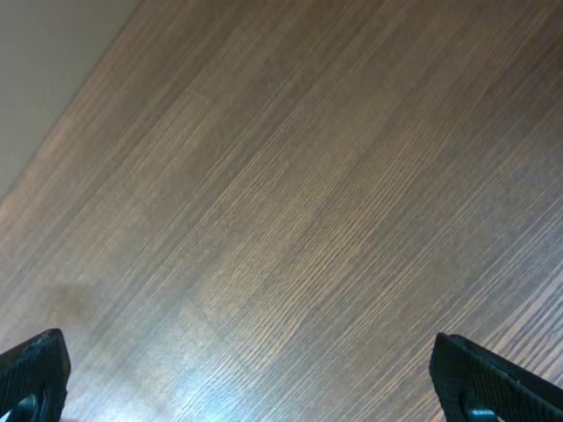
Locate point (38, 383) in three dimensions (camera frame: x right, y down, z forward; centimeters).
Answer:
(-5.2, 3.7, 7.8)

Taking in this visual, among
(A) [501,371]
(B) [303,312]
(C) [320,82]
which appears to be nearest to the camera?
(A) [501,371]

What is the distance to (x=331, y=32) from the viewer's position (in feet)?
1.242

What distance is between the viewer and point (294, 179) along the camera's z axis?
362 millimetres

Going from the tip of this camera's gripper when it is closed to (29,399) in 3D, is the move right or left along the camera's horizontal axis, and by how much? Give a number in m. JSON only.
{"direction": "left", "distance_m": 0.047}

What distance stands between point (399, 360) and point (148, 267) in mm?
253

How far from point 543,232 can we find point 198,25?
0.393 m

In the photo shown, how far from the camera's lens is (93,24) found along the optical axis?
43.0 centimetres

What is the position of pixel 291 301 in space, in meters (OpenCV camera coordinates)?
(0.009, 0.081, 0.342)

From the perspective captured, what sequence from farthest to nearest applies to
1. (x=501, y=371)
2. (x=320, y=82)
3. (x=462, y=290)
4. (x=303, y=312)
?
(x=320, y=82)
(x=303, y=312)
(x=462, y=290)
(x=501, y=371)

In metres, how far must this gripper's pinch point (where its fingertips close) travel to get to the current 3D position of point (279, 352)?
0.258

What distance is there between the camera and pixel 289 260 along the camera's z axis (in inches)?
13.77

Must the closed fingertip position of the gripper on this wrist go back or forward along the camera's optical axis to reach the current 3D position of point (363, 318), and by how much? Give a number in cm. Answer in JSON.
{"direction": "forward", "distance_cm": 22.9}

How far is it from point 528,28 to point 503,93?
0.060 m

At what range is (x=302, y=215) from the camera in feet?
1.161

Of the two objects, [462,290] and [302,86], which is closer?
[462,290]

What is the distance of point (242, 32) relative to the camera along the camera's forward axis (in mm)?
408

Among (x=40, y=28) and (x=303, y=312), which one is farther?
(x=40, y=28)

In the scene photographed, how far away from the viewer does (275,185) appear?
0.366 meters

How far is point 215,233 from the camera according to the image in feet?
1.230

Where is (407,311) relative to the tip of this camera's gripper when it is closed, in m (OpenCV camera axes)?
(0.108, 0.047, 0.221)

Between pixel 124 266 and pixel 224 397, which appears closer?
pixel 224 397

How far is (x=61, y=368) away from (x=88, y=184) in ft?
1.274

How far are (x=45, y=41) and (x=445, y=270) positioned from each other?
466mm

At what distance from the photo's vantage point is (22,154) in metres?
0.456

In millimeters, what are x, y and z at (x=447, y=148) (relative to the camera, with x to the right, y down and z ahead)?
(140, -53, 330)

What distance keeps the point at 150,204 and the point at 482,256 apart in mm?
316
